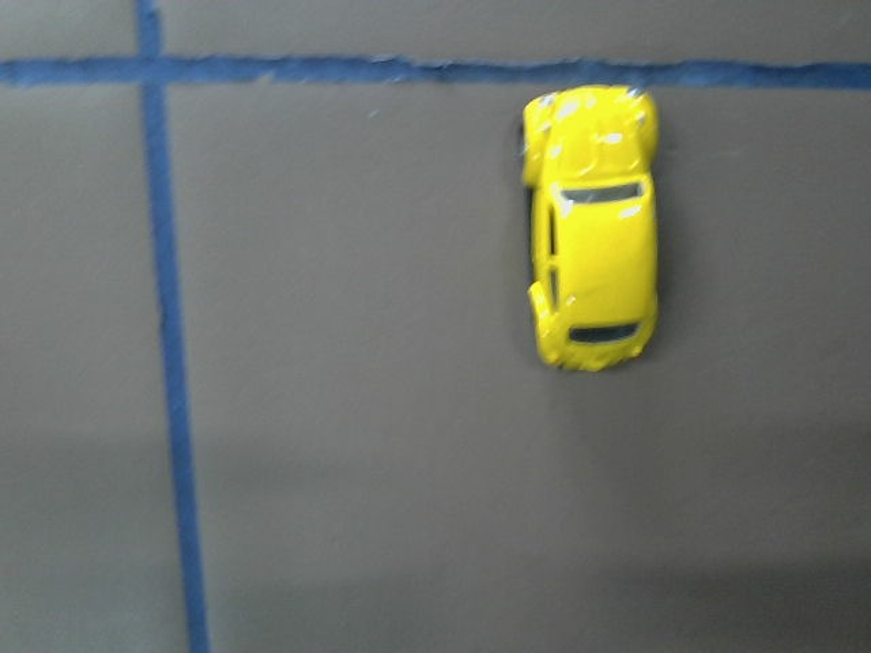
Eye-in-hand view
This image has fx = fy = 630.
the car est. width ... 0.046 m
the car major axis length ... 0.107 m
the car camera distance ... 0.225 m
